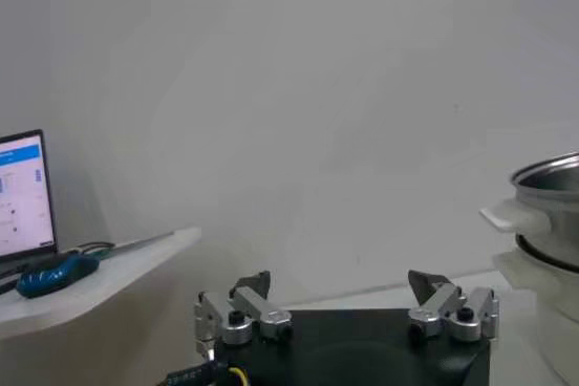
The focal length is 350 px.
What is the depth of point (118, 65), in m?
0.71
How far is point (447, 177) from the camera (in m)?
0.66
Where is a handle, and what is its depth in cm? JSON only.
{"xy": [513, 217], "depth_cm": 33.9}
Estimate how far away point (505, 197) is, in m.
0.65
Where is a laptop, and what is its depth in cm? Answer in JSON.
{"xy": [19, 221], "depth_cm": 67.4}
